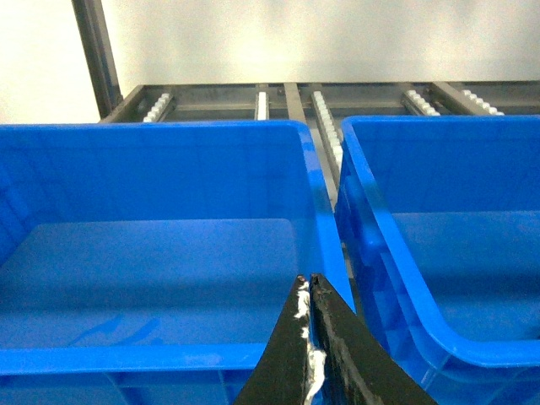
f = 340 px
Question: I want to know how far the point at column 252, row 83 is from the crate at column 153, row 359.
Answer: 0.974m

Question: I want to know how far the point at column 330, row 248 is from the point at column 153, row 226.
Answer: 0.342m

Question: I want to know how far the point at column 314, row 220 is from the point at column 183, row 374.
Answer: 0.162m

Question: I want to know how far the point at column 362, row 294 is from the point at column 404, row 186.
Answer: 0.202m

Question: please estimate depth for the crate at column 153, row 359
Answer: 0.185m

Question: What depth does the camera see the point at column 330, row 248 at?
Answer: 0.259m

